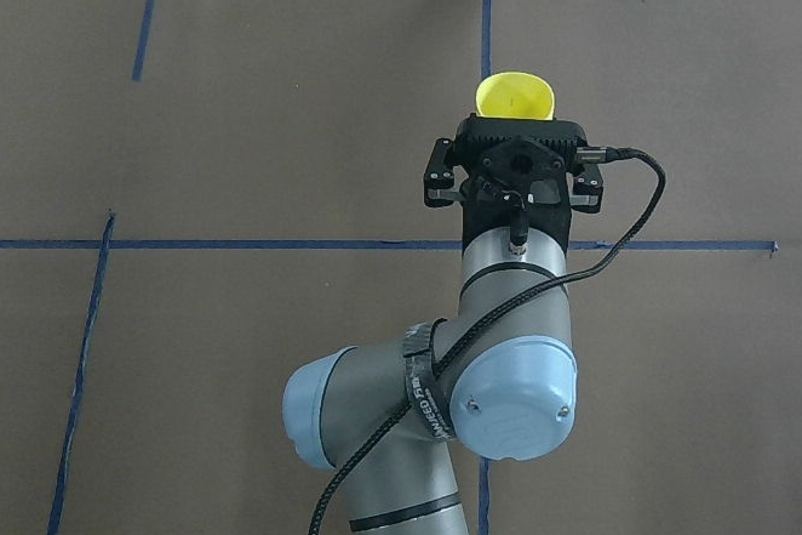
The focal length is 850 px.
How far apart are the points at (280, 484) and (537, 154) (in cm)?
43.1
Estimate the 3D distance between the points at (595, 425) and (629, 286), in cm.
15.6
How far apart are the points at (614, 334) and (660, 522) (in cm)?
19.3
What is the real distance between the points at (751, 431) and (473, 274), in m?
0.393
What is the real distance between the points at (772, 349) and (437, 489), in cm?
45.1
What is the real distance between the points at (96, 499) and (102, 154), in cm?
38.3
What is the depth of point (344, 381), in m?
0.545
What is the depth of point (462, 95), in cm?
96.8
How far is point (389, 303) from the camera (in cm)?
87.6
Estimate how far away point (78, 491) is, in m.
0.798
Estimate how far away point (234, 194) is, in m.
0.918
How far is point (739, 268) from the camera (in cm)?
89.2
